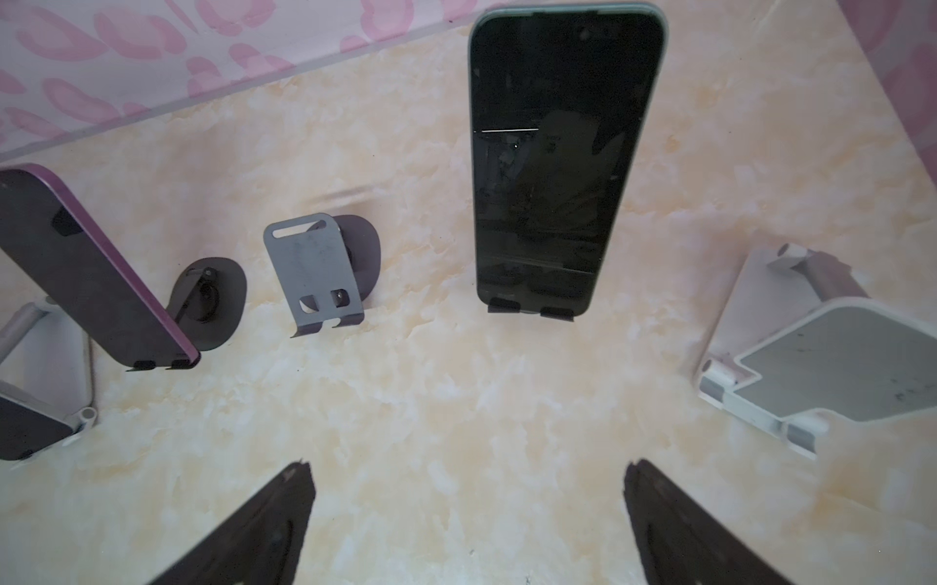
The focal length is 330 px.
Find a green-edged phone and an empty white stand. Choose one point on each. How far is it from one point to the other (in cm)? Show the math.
Green-edged phone: pixel (562, 162), depth ~ 14.6 cm
Empty white stand: pixel (821, 355), depth ~ 15.5 cm
Difference across the image ~ 14.9 cm
Depth difference = 15.5 - 14.6 = 0.9 cm
Total distance = sqrt(difference across the image**2 + depth difference**2) = sqrt(14.9**2 + 0.9**2) = 14.9 cm
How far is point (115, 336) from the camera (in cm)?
24.6
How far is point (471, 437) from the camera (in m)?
0.24
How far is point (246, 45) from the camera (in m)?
0.35
